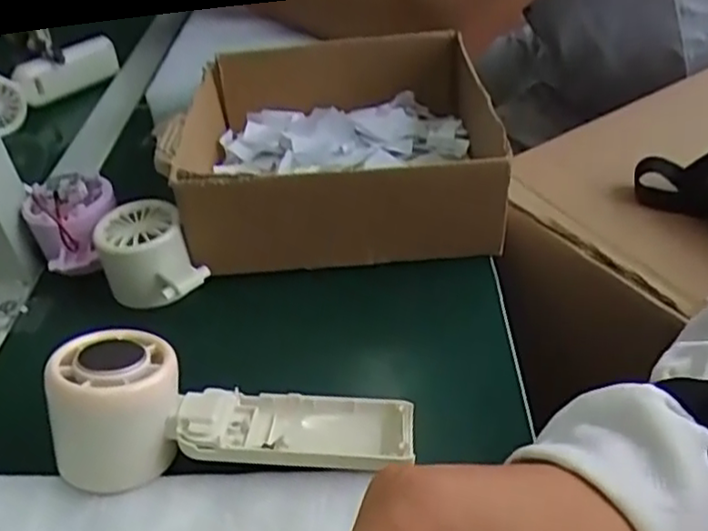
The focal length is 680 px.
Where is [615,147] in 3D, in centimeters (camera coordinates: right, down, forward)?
(23.7, -10.7, 62.1)

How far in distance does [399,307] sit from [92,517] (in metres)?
0.237

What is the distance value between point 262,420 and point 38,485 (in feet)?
0.346

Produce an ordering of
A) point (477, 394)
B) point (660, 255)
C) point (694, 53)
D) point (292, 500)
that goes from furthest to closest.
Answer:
point (694, 53) > point (477, 394) > point (660, 255) > point (292, 500)

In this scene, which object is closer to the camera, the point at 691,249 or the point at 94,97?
the point at 691,249

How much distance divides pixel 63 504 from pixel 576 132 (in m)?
0.456

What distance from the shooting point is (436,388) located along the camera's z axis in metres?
0.520

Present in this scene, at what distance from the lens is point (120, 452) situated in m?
0.306

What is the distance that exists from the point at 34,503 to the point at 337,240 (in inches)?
8.37

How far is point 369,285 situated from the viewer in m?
0.450

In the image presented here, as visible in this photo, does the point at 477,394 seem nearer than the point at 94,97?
Yes

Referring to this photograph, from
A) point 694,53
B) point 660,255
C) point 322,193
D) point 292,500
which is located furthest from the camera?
point 694,53

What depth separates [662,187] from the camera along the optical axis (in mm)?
494

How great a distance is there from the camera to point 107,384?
294mm

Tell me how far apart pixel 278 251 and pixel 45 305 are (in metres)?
0.150

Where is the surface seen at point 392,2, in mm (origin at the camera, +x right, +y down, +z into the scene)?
(32, -220, 571)

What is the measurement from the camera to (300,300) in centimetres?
45.4

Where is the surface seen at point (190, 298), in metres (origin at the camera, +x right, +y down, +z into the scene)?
(-0.102, 0.021, 0.428)

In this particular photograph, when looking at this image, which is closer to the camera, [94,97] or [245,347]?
[245,347]

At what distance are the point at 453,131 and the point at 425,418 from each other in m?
0.220

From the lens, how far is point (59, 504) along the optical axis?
0.307 meters

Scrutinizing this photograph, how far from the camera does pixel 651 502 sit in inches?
8.43

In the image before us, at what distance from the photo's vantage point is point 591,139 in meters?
0.586
